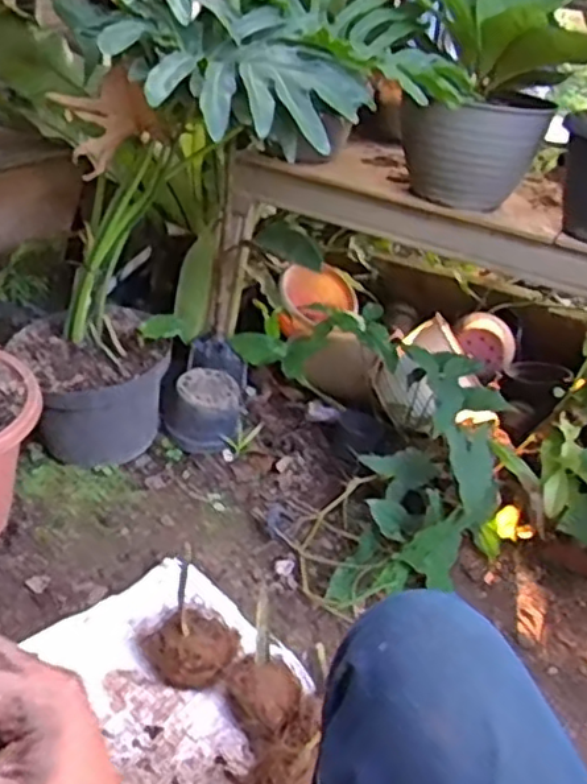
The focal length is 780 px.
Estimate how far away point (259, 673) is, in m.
0.87
